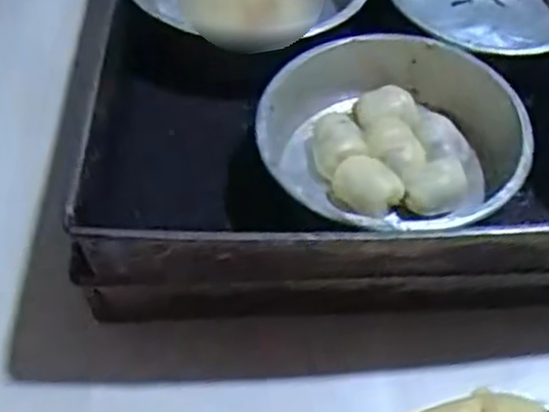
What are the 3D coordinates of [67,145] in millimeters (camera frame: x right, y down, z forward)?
(-130, -40, 508)

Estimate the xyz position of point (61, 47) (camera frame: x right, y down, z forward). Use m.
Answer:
(-0.161, -0.123, 0.606)

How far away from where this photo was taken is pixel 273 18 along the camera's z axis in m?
0.586

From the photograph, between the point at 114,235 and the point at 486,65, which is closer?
the point at 114,235

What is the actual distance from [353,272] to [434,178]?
0.074 meters

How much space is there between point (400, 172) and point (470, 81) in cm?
8.8

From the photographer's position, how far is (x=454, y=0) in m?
0.564

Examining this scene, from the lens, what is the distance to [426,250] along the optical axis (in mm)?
391

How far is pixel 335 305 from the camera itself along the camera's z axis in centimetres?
46.6

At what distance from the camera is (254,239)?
37.5 cm

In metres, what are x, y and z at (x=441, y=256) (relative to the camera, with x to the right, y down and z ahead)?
(0.090, 0.027, 0.399)

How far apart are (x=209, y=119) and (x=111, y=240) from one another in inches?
5.43

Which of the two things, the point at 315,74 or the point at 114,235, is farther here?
the point at 315,74

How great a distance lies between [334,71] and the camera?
48.2 cm

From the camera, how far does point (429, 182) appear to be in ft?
1.425

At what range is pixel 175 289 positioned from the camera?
443 millimetres

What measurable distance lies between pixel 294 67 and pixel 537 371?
0.238m

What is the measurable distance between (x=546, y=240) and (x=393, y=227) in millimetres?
83

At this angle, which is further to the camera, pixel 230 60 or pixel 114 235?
pixel 230 60

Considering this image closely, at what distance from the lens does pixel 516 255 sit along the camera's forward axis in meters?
0.404

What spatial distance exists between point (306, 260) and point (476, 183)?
4.61 inches
